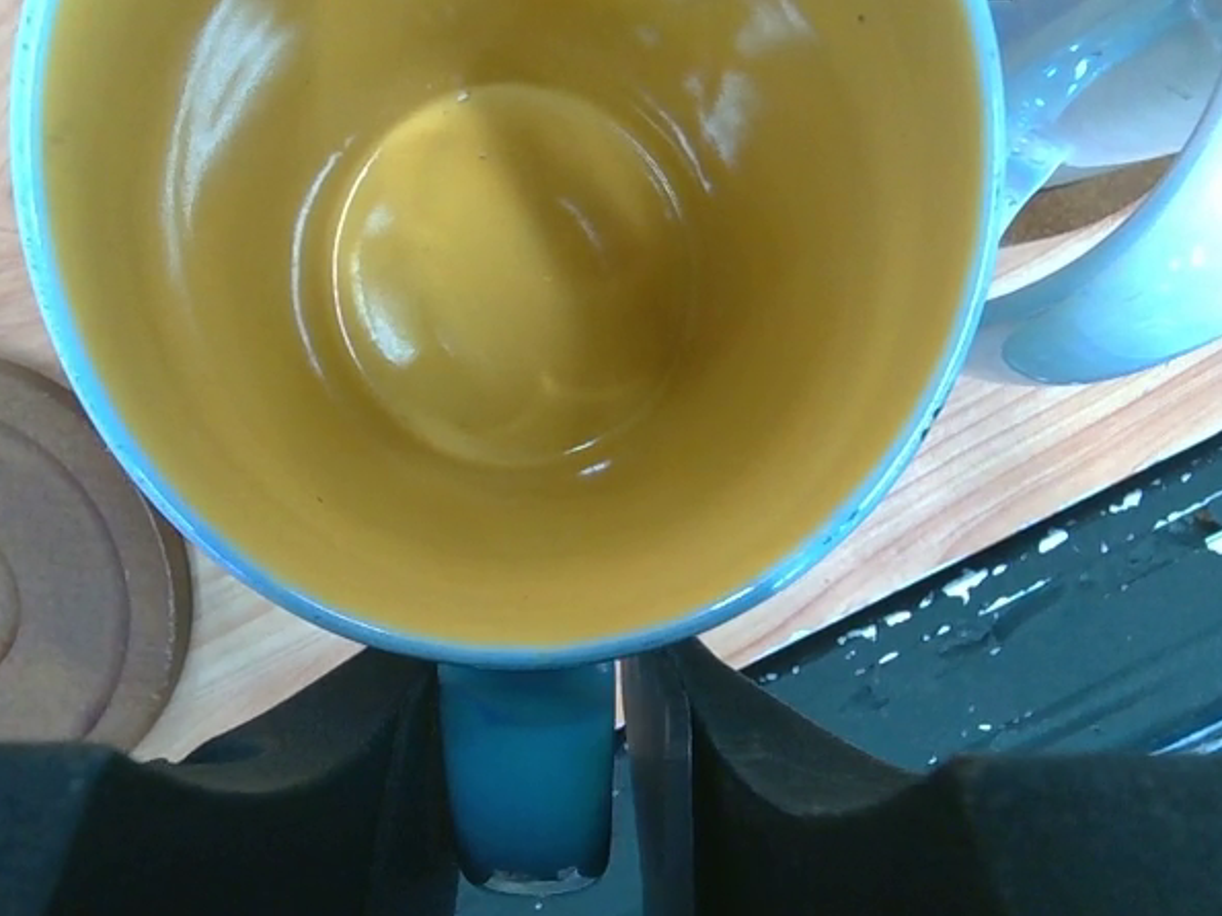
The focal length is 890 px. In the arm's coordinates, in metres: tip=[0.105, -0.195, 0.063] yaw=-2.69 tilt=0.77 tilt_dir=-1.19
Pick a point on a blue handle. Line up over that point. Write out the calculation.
Blue handle: at (528, 767)
Going straight down, the gripper lands at: (547, 608)
Offset right in the image ≈ -0.004 m
Offset up in the image ≈ -0.009 m
Image right, in the arm's axes = (cos(yaw), sin(yaw)) = (cos(-2.69), sin(-2.69)) = (-0.900, -0.436)
Image up, in the arm's axes = (-sin(yaw), cos(yaw)) = (0.436, -0.900)
Move = offset right × image right + offset up × image up = -0.004 × (-0.900, -0.436) + (-0.009) × (0.436, -0.900) = (0.000, 0.010) m
Target = tip + move = (0.105, -0.195) + (0.000, 0.010) = (0.105, -0.185) m
Length of the move = √(0.000² + 0.010²) = 0.010 m
Lined up before moving (within 0.02 m)? 0.010 < 0.02, so yes
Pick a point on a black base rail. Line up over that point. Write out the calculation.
Black base rail: at (1103, 613)
Going straight down, the gripper lands at: (547, 608)
Offset right in the image ≈ 0.137 m
Offset up in the image ≈ -0.014 m
Image right, in the arm's axes = (cos(yaw), sin(yaw)) = (cos(-2.69), sin(-2.69)) = (-0.900, -0.436)
Image up, in the arm's axes = (-sin(yaw), cos(yaw)) = (0.436, -0.900)
Move = offset right × image right + offset up × image up = 0.137 × (-0.900, -0.436) + (-0.014) × (0.436, -0.900) = (-0.129, -0.047) m
Target = tip + move = (0.105, -0.195) + (-0.129, -0.047) = (-0.024, -0.242) m
Length of the move = √((-0.129)² + (-0.047)²) = 0.137 m
Lined up before moving (within 0.02 m)? 0.137 ≥ 0.02, so no
